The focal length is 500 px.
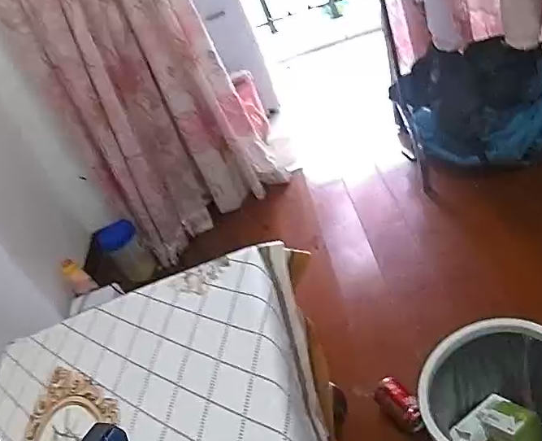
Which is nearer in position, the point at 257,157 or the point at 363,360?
the point at 363,360

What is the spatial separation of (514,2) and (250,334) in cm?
104.6

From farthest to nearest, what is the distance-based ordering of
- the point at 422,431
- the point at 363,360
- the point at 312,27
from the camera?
the point at 312,27 → the point at 363,360 → the point at 422,431

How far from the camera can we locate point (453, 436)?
72.7cm

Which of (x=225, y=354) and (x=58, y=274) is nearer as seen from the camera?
(x=225, y=354)

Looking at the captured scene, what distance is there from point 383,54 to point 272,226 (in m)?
1.308

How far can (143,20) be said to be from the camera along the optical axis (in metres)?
1.297

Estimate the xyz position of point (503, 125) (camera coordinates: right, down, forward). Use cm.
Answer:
(61.2, -26.9, 123.0)

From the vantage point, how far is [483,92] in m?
1.223

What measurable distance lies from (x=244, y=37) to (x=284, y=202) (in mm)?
806

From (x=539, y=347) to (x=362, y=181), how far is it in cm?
95.9

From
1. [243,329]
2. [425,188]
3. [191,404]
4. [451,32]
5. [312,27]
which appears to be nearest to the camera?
[191,404]

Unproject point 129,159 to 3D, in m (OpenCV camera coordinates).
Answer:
(-0.405, -0.180, 1.391)

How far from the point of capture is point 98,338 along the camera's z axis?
2.453ft

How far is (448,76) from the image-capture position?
50.58 inches

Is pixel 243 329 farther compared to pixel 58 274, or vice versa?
pixel 58 274

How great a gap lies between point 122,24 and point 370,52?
1503 mm

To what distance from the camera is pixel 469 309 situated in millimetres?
1023

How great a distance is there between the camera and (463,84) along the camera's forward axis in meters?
1.253

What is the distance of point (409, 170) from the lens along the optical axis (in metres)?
1.506

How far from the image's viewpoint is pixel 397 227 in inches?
51.92

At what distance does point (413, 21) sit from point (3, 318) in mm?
1366

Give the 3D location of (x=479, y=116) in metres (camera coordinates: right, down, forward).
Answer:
(0.537, -0.285, 1.223)
